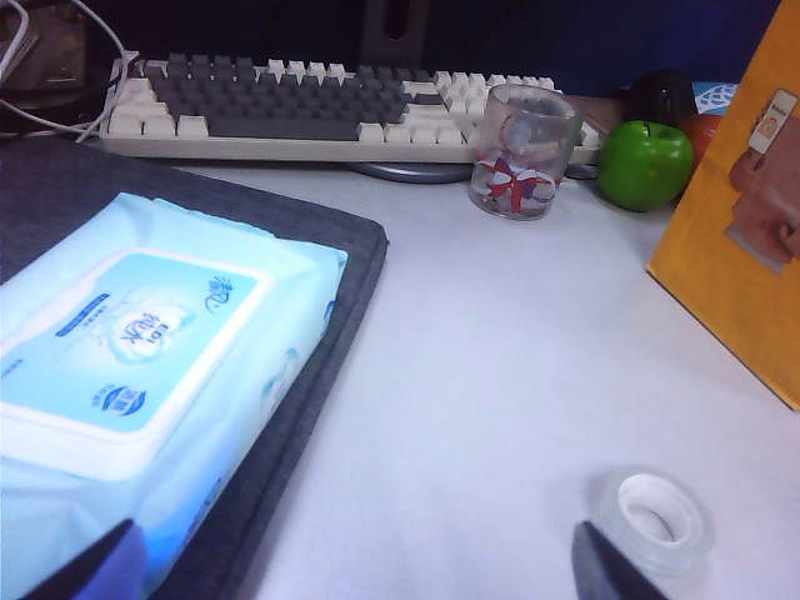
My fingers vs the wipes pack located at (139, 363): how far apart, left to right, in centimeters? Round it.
9 to the left
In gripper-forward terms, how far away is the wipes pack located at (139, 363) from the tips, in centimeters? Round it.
10
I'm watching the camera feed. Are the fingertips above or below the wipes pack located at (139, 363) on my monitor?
below
